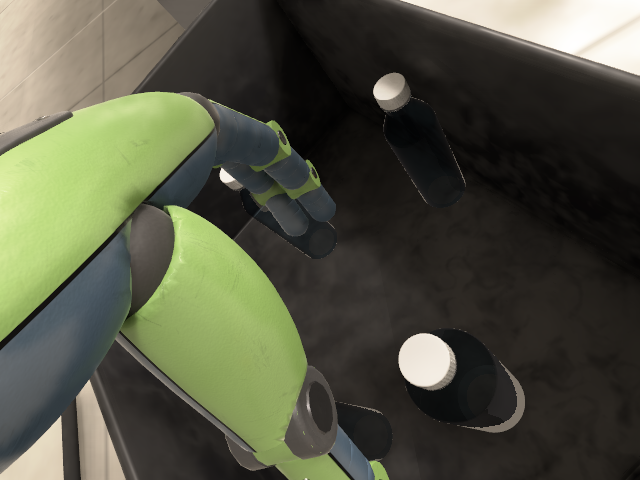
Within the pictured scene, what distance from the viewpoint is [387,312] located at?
58.7cm

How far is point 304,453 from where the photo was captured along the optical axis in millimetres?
101

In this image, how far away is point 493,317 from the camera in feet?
1.711

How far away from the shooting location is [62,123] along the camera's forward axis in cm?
8.4

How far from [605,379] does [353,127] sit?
0.499 metres

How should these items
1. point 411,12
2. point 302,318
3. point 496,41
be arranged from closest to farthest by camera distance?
1. point 496,41
2. point 411,12
3. point 302,318

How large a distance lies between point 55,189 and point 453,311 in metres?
0.531

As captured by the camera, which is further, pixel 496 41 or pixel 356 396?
pixel 356 396

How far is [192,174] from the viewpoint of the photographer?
10.0cm

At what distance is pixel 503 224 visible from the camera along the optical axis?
1.832 ft

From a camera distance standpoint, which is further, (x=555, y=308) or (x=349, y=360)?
(x=349, y=360)

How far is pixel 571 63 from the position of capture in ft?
0.928

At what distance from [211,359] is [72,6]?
205.4 centimetres

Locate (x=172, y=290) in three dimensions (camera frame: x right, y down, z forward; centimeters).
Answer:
(-2.6, 0.9, 7.7)

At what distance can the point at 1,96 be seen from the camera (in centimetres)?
167.5

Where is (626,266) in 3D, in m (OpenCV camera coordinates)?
(0.325, 0.028, 0.470)

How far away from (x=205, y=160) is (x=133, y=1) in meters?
1.615

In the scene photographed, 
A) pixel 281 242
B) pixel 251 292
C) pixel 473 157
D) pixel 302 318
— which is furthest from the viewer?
pixel 281 242

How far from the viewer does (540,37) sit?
0.651 metres

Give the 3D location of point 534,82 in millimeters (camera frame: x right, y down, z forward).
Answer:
(156, -114, 322)

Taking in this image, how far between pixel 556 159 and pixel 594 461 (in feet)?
0.958

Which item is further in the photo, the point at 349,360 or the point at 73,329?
the point at 349,360
